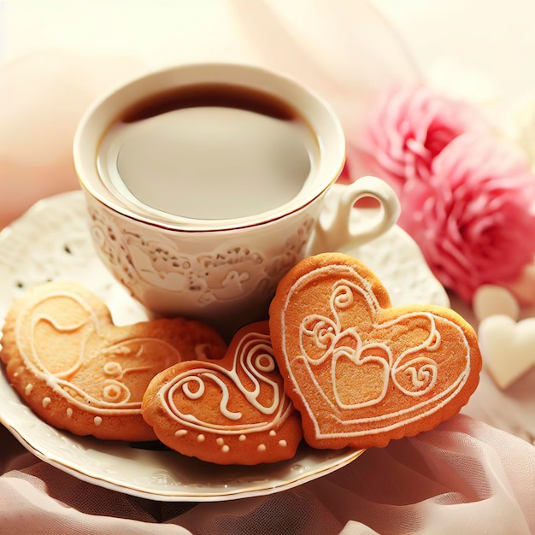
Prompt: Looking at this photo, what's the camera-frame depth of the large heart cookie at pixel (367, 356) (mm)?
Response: Maybe 354 millimetres.

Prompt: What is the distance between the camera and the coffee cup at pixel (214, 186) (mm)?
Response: 373 millimetres.

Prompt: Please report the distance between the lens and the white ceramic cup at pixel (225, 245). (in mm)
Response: It's roughly 351 millimetres from the lens.

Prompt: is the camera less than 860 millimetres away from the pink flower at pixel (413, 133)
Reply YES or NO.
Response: YES

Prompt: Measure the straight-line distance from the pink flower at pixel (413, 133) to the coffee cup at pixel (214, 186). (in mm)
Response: About 123 millimetres apart.

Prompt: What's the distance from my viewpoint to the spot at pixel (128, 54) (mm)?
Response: Close to 469 millimetres.

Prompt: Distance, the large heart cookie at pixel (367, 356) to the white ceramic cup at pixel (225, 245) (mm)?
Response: It comes to 58 millimetres.

